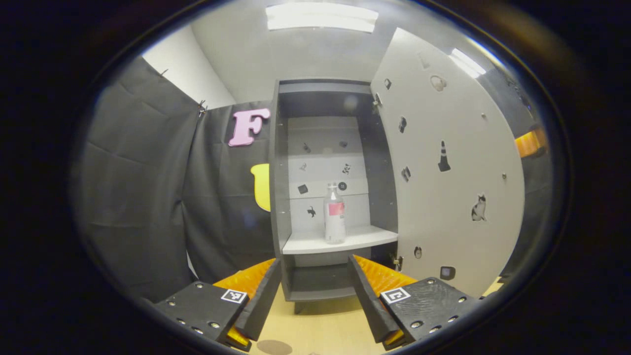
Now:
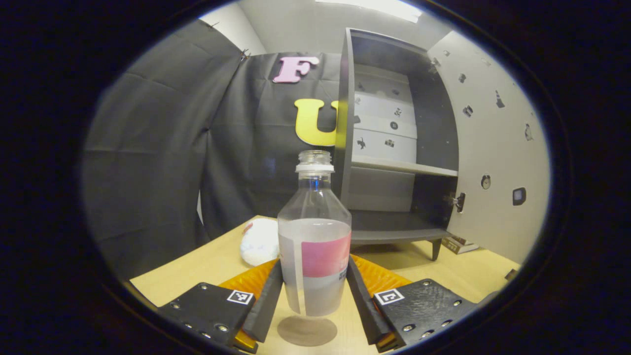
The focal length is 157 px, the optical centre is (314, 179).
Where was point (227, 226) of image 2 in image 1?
[217, 277]
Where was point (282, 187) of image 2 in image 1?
[255, 249]
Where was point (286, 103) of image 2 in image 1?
[244, 170]
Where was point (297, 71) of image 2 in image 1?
[249, 129]
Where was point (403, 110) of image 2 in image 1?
[351, 164]
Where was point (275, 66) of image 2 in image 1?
[230, 124]
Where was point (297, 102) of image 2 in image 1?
[252, 169]
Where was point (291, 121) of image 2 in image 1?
[250, 190]
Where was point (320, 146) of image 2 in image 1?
hidden
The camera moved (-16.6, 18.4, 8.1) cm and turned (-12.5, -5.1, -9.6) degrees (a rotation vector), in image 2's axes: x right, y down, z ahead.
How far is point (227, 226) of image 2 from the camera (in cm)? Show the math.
Same point in image 1: (217, 277)
Lens distortion: too large to triangulate
Depth by eye ≈ 87.5 cm
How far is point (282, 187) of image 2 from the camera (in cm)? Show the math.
Same point in image 1: (255, 249)
Lens distortion: too large to triangulate
Depth by eye ≈ 82.8 cm
